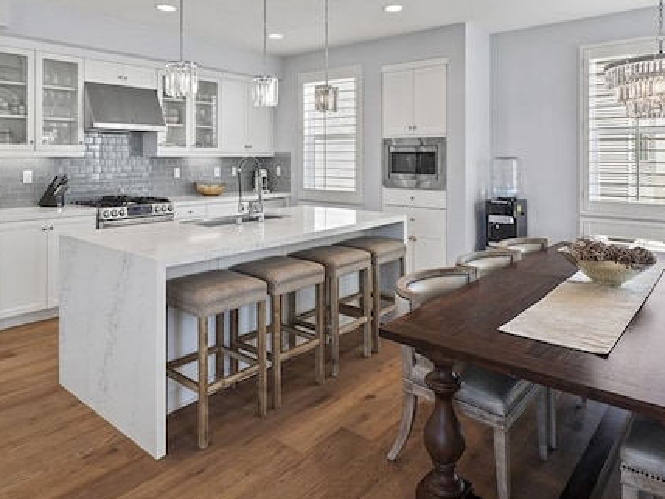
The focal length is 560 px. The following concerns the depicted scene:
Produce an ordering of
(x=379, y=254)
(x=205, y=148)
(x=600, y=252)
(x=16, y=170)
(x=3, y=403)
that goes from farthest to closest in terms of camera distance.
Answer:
(x=205, y=148)
(x=16, y=170)
(x=379, y=254)
(x=3, y=403)
(x=600, y=252)

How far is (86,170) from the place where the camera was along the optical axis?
18.0ft

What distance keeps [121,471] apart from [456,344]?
5.33 ft

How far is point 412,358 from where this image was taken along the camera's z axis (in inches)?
96.2

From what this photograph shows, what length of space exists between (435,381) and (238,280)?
4.08 feet

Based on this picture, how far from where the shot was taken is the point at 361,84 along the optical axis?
19.7 feet

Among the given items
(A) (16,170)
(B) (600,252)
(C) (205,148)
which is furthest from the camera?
(C) (205,148)

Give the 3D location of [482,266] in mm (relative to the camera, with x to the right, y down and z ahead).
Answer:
(823, 96, 3058)

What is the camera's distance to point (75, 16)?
4.86 meters

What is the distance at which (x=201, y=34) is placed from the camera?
5695 millimetres

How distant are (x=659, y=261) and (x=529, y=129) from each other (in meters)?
2.47

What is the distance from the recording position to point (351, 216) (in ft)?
13.2

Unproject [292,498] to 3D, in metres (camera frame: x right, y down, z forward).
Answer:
(-0.16, 1.02, 2.24)

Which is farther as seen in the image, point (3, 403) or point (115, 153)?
point (115, 153)

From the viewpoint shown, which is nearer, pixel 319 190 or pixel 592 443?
pixel 592 443

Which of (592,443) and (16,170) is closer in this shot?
(592,443)

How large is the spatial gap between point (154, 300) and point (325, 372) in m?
1.44

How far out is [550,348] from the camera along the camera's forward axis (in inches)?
69.9

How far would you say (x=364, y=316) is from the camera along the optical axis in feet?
12.9

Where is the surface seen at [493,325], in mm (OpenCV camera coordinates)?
(586, 279, 2022)

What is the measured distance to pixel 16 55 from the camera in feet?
15.3

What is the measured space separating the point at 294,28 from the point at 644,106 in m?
3.38

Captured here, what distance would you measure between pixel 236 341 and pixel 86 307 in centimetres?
86
